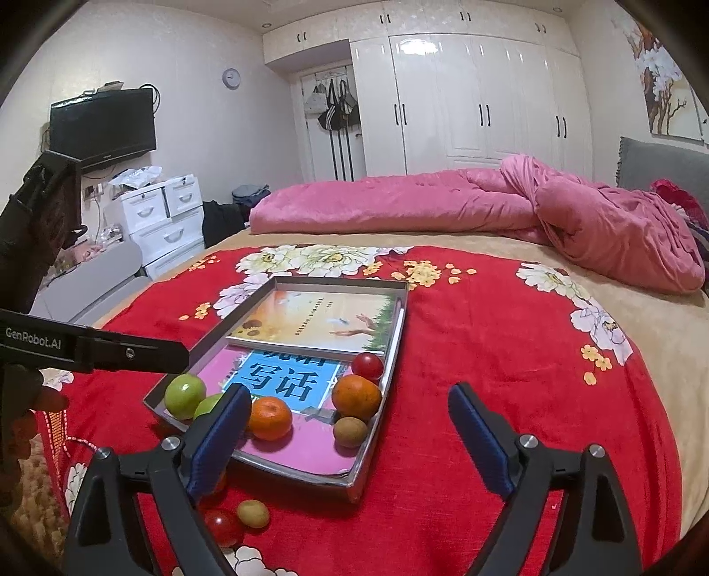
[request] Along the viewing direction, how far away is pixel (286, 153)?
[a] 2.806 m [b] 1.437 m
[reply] [a]
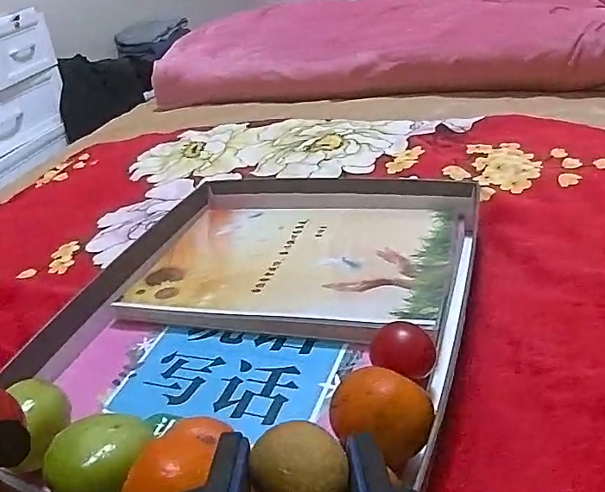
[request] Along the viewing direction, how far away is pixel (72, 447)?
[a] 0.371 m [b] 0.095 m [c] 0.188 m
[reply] [c]
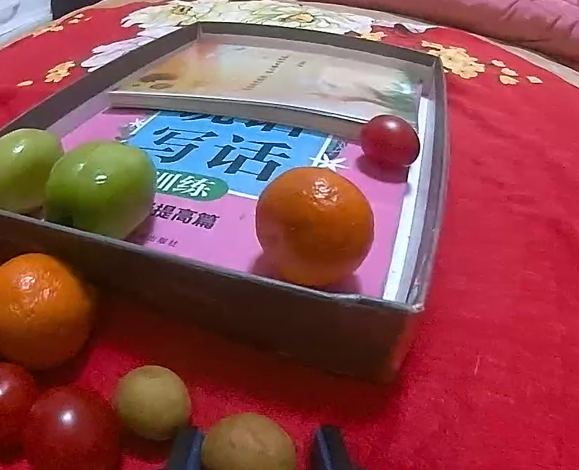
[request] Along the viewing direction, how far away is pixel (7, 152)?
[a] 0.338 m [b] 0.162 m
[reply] [b]
